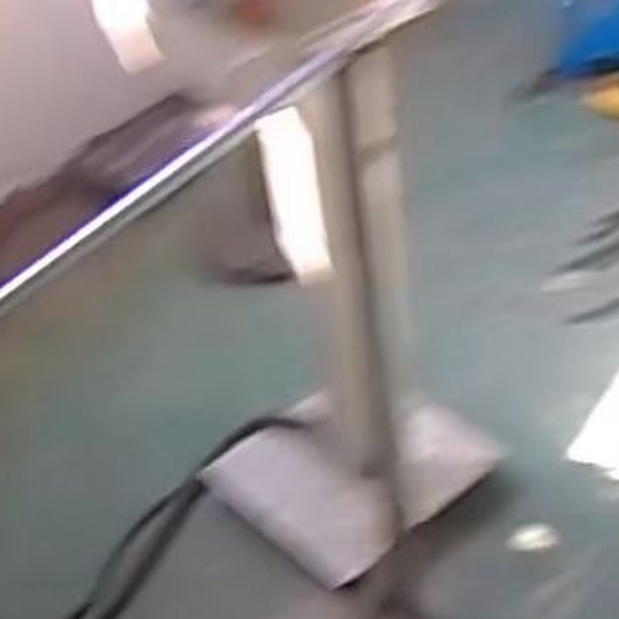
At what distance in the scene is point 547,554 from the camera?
1.960 m

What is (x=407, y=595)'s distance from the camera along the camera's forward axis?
1836 mm

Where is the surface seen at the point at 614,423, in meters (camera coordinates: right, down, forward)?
(0.570, 0.211, 2.142)

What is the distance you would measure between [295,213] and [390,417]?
0.361 meters

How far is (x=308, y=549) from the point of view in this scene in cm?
182.9

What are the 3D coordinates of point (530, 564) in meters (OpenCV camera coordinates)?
(0.373, 0.431, 1.945)

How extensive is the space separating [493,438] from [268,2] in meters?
0.957

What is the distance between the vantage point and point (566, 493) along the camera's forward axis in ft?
6.657

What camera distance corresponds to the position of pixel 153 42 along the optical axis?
149.0 cm

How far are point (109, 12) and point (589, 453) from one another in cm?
121.1

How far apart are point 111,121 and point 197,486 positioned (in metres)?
1.131

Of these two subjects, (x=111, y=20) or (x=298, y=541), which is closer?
(x=111, y=20)

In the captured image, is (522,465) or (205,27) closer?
(205,27)

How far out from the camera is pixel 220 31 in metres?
1.438

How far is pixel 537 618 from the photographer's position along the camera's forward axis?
1929 millimetres

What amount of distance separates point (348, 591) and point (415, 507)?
17.3 cm

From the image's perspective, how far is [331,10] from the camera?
1.553 m

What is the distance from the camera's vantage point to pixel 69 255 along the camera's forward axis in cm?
99.2

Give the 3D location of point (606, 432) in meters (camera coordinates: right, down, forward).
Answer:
(0.551, 0.227, 2.127)

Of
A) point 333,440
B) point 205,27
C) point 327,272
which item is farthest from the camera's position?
point 333,440

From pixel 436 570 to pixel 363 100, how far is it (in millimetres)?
896

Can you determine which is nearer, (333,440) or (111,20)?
(111,20)

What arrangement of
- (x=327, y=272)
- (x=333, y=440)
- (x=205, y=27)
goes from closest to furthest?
(x=205, y=27) < (x=327, y=272) < (x=333, y=440)
